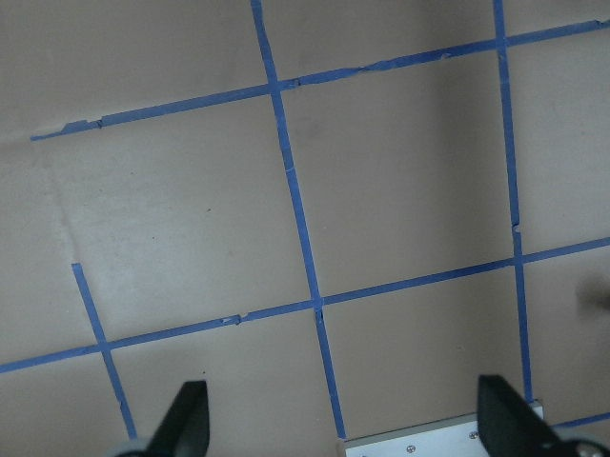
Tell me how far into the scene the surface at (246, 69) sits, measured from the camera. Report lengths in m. 0.438 metres
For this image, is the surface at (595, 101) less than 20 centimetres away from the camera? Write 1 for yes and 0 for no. 0
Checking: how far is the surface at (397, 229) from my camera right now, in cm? 49.1 centimetres
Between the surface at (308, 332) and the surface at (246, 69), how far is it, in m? 0.295 metres
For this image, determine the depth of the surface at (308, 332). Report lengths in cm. 51.3 centimetres
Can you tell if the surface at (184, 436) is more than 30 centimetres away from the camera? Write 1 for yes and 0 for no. 0
